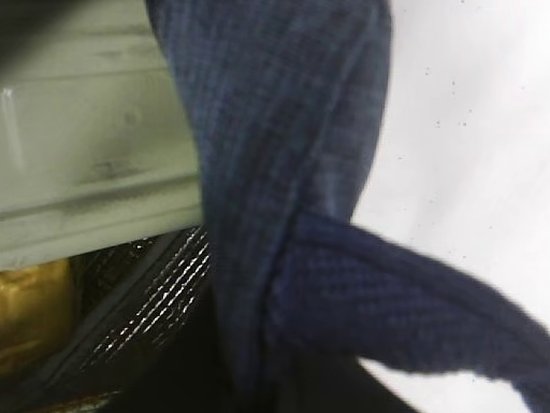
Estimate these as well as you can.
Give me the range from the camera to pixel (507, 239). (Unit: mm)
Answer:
285 millimeters
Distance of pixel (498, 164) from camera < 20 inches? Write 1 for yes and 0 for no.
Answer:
1
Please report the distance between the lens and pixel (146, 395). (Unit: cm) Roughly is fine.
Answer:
7 centimeters
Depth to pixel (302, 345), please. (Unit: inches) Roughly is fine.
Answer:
3 inches
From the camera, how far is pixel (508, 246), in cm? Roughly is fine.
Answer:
29 centimeters
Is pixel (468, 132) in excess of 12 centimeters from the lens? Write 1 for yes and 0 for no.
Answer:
1
